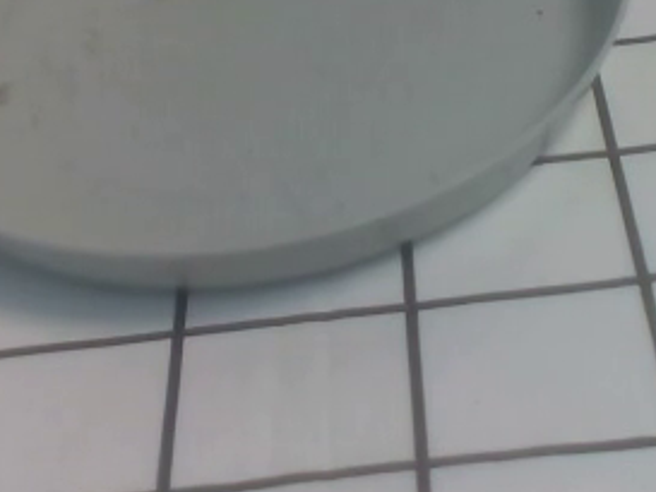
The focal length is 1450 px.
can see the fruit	False.
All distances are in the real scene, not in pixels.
the point at <558, 15> to the point at <613, 332> straight line	10.0 centimeters.
grey plate pixel	<227, 25>
direct distance the point at <330, 363>–the point at <215, 222>	4.7 centimeters.
